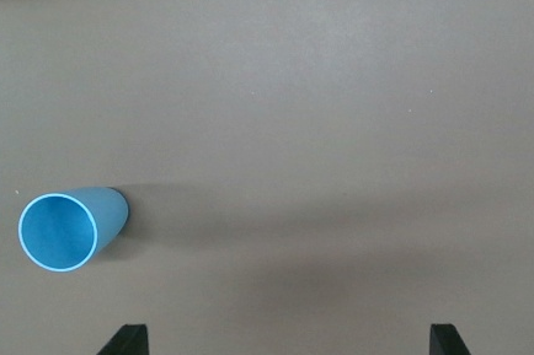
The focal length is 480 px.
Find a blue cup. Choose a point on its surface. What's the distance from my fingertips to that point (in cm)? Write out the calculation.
Where the fingertips would meet: pixel (291, 333), depth ~ 16.4 cm
Blue cup: pixel (69, 225), depth ~ 54.3 cm
Ahead = object depth - fingertip depth = 54.3 - 16.4 = 37.9 cm
Right of the fingertips ~ -27.8 cm
Down from the fingertips ~ 2.0 cm
Straight-line distance = sqrt(ahead**2 + right**2 + down**2) = sqrt(37.9**2 + (-27.8)**2 + 2.0**2) = 47.0 cm
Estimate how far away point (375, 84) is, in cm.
54.7
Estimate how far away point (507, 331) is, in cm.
58.5
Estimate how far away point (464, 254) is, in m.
0.57
